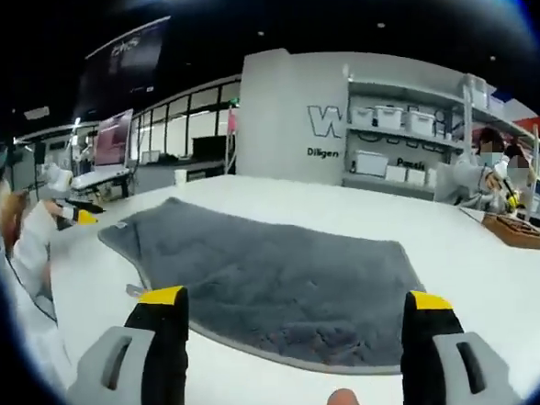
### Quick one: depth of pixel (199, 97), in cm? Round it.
The camera is 405 centimeters from pixel (199, 97).

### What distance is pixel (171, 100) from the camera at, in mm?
4430 millimeters from the camera.

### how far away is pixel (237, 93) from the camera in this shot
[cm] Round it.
Pixel (237, 93) sits about 360 centimeters away.

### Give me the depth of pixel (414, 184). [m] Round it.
It's about 1.78 meters away.

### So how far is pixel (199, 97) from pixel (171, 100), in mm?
Roughly 1182 millimeters.

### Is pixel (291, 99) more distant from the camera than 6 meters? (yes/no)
no

